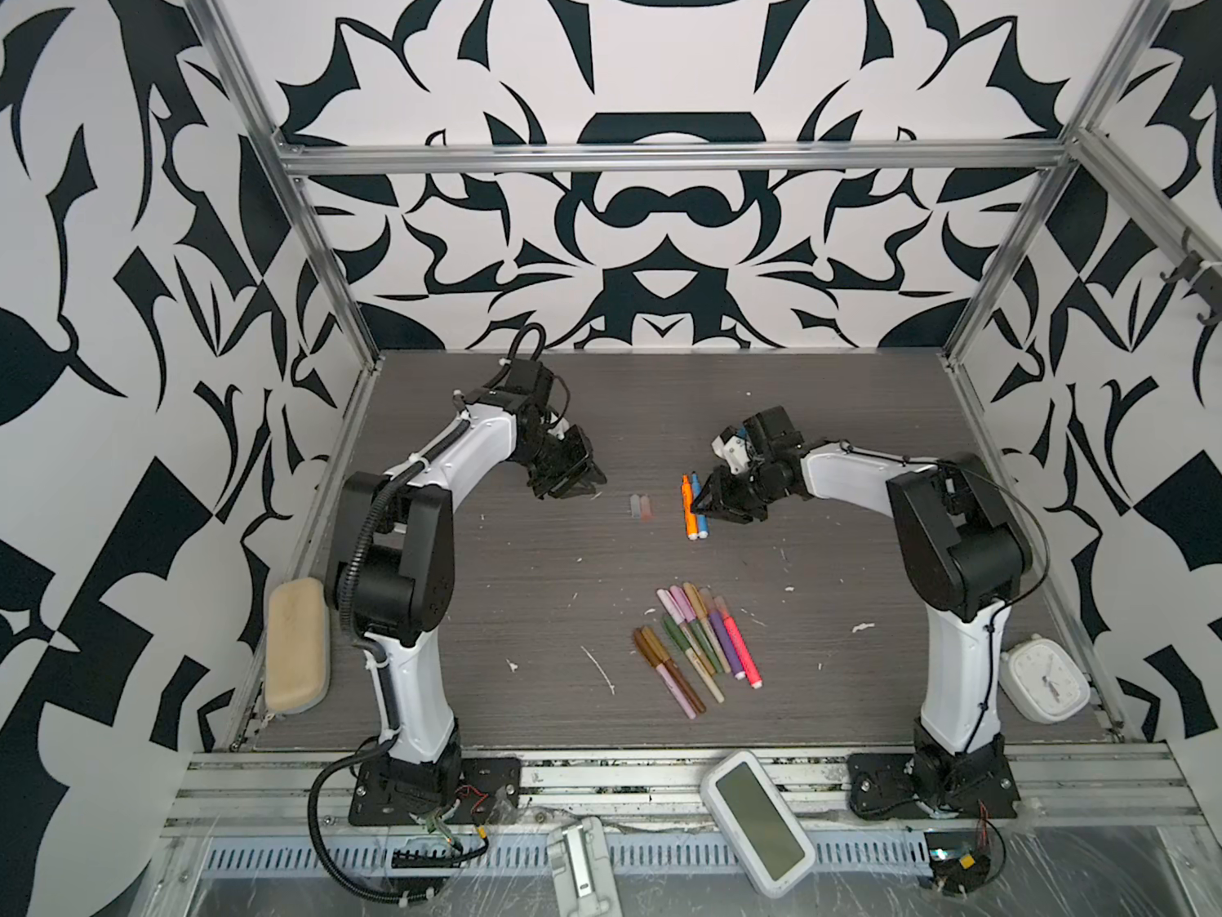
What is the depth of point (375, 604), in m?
0.514
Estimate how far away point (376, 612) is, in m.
0.516
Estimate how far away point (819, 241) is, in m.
1.099
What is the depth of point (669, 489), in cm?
102.8
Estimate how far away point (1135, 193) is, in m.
0.797
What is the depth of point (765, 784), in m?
0.717
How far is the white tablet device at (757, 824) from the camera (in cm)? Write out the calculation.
True span ~ 8.0 cm
Edges: (727, 844), (787, 803)
Span in pixels = sqrt((787 - 727)**2 + (844 - 803)**2) = 73 px
Focal length ~ 620 px
Distance from the camera = focal length * true span / span in pixels = 620 * 8.0 / 73 = 67.9 cm
